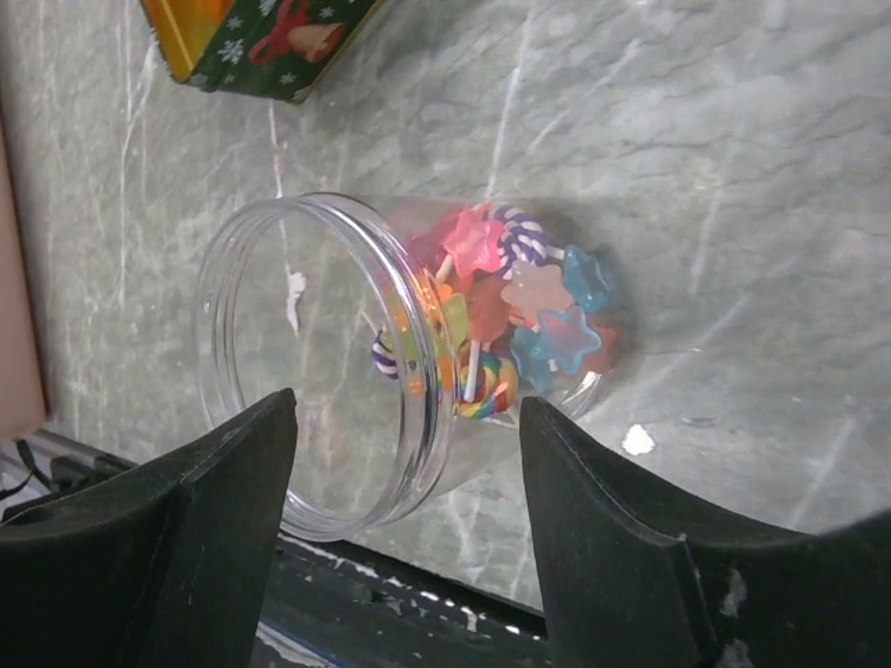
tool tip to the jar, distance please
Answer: ~13 centimeters
